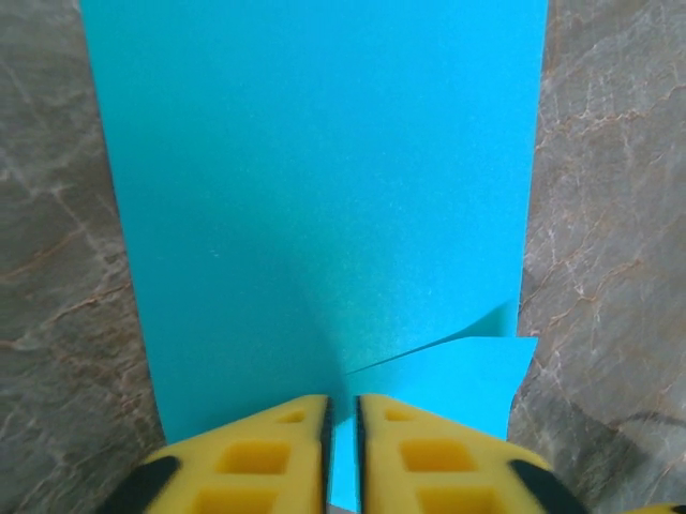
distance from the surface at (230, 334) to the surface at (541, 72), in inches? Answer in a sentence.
The distance from the surface at (230, 334) to the surface at (541, 72) is 3.9 in.

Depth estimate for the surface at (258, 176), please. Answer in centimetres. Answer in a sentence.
In this image, the depth of the surface at (258, 176) is roughly 7.4 cm.

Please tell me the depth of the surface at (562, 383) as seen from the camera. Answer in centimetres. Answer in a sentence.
The surface at (562, 383) has a depth from the camera of 15.0 cm.

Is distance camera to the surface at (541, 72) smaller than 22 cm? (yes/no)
Yes.

